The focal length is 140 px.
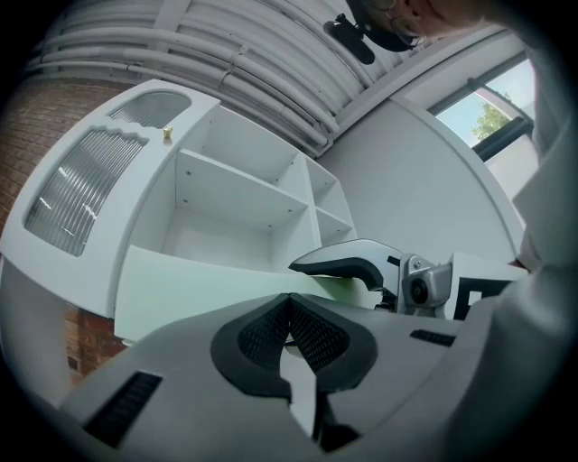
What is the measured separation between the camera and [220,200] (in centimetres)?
38.1

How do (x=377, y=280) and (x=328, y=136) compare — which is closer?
(x=377, y=280)

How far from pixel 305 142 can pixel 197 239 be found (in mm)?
1222

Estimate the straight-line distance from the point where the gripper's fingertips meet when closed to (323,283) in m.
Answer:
0.039

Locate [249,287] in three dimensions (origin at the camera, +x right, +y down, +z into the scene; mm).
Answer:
(-29, 44, 97)

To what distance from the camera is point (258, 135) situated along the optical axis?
1.620ft

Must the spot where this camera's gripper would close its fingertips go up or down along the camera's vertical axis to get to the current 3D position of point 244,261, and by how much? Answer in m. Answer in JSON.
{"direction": "down", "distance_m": 0.063}

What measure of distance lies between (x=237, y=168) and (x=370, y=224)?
89.9 cm

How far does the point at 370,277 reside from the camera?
0.109 meters

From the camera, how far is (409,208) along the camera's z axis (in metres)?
0.677

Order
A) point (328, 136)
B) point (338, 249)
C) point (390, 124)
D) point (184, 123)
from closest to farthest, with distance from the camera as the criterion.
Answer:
point (338, 249), point (184, 123), point (390, 124), point (328, 136)

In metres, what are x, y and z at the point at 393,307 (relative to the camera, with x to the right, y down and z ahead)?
(0.093, 0.069, 0.094)

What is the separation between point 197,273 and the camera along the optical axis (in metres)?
0.081

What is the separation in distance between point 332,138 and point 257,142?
1016 millimetres

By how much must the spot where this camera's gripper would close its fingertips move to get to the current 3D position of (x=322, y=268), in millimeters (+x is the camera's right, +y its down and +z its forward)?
(26, -14, 20)

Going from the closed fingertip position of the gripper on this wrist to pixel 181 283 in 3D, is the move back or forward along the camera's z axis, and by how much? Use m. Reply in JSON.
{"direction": "back", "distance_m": 0.037}

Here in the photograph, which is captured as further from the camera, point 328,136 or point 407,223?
point 328,136

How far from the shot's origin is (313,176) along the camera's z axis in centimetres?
69.6

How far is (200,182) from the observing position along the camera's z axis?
1.015ft

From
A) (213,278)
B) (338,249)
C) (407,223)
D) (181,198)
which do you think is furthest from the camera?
(407,223)

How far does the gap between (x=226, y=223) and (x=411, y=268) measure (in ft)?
1.709

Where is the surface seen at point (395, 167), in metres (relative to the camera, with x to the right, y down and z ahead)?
(0.768, -0.447, 0.786)

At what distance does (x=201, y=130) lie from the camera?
34.0 centimetres

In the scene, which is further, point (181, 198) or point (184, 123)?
point (181, 198)

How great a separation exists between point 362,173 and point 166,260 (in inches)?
49.01

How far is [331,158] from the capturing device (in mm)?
1293

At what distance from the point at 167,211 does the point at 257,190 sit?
0.857 feet
